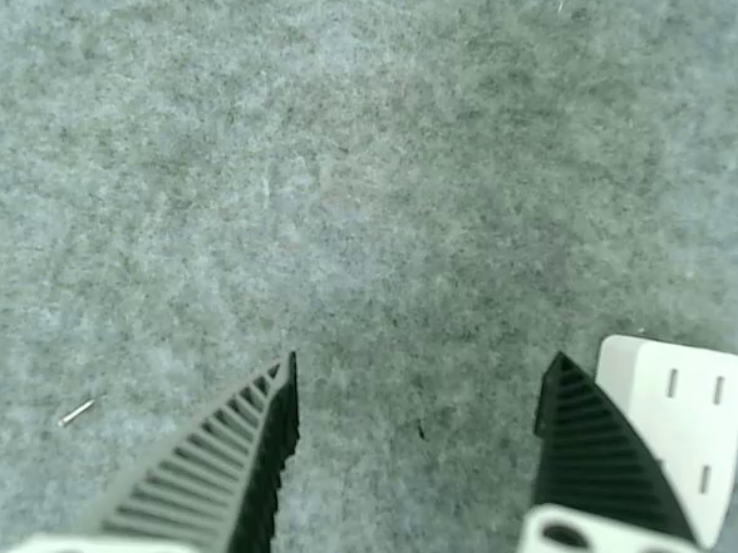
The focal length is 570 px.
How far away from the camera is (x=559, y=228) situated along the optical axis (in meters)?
0.14

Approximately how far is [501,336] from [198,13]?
0.345 feet

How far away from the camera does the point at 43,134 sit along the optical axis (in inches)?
4.97

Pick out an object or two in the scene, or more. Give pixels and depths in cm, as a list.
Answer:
- white outlet (684, 429): 12.7 cm

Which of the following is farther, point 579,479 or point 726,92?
point 726,92

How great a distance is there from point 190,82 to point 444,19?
0.06 m

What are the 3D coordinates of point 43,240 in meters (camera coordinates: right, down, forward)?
(-0.073, -0.008, 0.125)

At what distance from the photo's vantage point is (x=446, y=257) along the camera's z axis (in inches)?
5.44

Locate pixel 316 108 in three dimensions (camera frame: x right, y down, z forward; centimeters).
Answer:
(-1.2, -4.0, 13.5)

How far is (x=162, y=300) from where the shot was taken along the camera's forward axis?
128 millimetres

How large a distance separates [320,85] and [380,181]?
27mm

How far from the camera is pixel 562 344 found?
143 mm

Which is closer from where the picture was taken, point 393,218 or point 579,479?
point 579,479

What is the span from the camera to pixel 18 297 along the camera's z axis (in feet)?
0.41

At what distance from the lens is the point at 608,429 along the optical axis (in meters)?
0.10

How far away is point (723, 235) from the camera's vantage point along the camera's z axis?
148 millimetres

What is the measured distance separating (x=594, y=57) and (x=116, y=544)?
5.69 inches

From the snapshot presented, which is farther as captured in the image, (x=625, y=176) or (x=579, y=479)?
(x=625, y=176)
